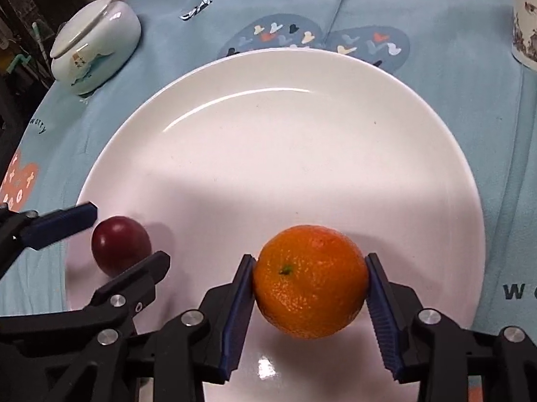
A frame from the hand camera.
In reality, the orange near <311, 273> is 4.1 centimeters wide.
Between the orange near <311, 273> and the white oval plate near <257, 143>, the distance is 11.4 centimeters.
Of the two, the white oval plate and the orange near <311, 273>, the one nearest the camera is the orange.
